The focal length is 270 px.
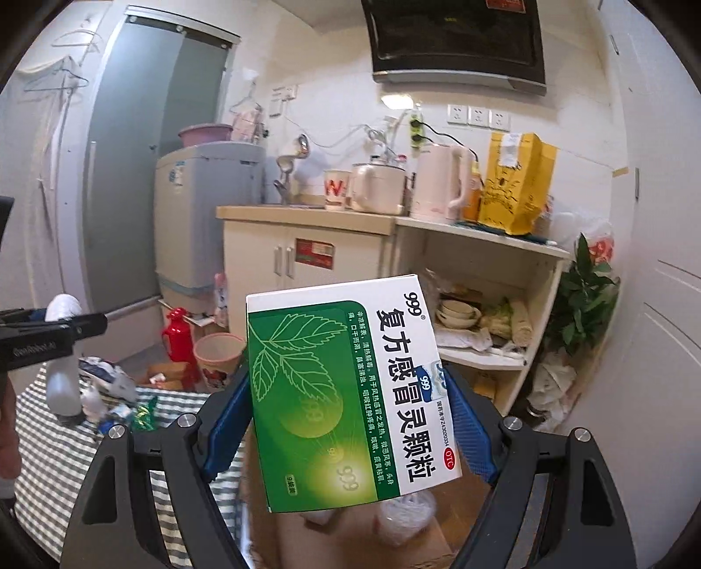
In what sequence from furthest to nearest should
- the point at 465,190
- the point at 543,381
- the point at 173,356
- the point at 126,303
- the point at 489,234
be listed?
the point at 126,303 → the point at 173,356 → the point at 543,381 → the point at 465,190 → the point at 489,234

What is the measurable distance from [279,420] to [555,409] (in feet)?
3.577

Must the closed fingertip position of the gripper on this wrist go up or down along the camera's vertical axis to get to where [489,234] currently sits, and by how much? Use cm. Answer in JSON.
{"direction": "up", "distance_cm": 18.3}

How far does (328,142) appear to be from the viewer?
1.138 metres

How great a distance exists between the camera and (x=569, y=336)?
58.0cm

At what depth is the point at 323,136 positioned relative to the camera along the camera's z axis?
114.2 cm

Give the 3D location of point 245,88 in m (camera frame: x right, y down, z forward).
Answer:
(-0.665, -1.310, 1.259)

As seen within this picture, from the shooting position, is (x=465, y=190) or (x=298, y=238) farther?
(x=298, y=238)

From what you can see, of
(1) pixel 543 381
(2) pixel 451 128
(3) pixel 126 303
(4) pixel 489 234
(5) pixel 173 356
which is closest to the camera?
(4) pixel 489 234

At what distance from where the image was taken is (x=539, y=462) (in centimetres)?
5.5

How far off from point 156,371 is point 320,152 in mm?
1190

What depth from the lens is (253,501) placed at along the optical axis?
176mm

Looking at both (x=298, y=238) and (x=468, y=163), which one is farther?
(x=298, y=238)

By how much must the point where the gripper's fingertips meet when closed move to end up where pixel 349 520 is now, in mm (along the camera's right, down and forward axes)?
(-2, 260, 133)

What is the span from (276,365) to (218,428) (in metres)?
0.034

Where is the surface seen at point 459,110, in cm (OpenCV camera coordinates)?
(43.8, -73.7, 83.8)

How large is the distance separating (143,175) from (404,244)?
4.543 ft

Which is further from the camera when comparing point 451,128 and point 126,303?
point 126,303

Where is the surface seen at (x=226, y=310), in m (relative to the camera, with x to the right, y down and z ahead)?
(-0.558, 0.076, 1.133)

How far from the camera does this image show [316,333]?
4.06 inches

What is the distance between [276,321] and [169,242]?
129.7 cm

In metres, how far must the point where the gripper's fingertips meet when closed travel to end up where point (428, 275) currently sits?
0.750

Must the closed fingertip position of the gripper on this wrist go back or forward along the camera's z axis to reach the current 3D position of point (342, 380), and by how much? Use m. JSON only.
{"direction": "back", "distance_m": 0.034}

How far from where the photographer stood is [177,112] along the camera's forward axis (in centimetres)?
108.0

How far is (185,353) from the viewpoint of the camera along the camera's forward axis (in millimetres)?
1043

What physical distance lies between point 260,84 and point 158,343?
1703 mm

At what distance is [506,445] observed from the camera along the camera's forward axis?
63mm
